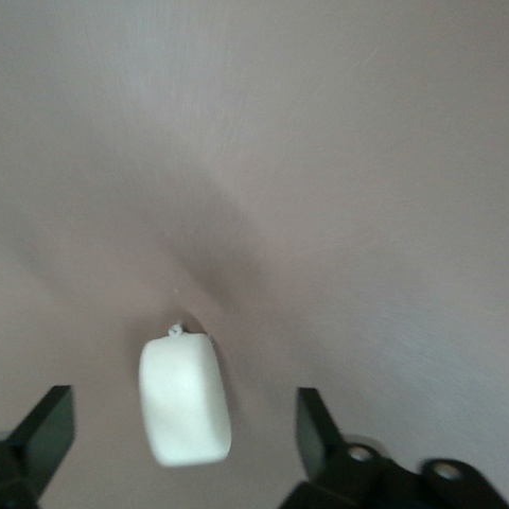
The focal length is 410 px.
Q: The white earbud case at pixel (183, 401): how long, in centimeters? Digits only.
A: 6.9
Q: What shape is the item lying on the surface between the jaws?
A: It is an oblong, roughly rectangular shape with rounded corners and a small loop or nub at one end.
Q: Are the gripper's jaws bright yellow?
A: No, they're black.
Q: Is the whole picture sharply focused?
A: No, the image looks somewhat soft, and the gripper at the bottom edge is blurry.
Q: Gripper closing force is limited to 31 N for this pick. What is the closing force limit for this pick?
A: The closing force limit is 31 N.
